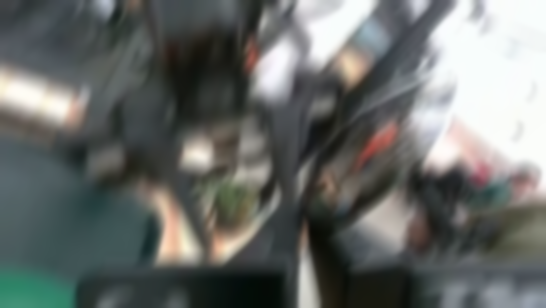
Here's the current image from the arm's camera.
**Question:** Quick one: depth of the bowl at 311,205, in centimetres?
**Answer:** 8.9

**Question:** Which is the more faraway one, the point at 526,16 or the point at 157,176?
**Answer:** point at 526,16

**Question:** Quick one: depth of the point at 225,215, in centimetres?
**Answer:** 55.9

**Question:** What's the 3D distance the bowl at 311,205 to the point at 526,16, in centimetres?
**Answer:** 393.5

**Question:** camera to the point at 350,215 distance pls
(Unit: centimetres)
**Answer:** 7.4

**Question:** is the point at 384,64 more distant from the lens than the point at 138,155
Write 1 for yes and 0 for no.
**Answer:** 1

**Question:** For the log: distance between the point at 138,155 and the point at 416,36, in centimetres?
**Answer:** 59.4

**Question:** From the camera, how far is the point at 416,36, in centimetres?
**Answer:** 56.0

